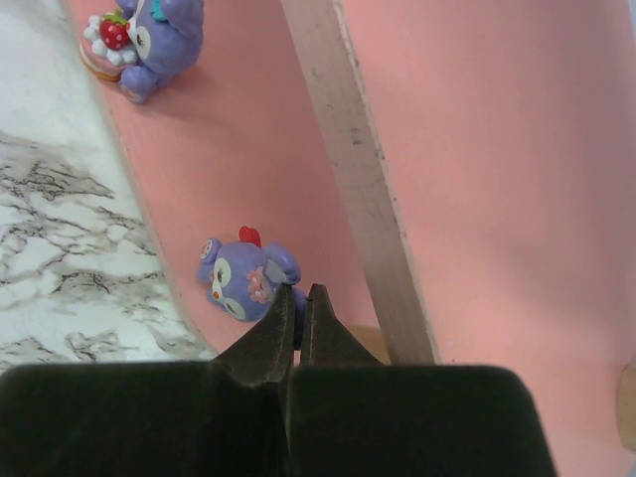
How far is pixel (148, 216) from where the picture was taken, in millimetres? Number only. 209
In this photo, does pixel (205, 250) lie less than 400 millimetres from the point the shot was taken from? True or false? true
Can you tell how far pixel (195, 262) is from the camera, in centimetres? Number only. 21.8
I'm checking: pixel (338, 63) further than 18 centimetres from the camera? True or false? false
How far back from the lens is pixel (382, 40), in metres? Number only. 0.076
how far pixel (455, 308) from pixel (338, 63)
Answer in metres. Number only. 0.058
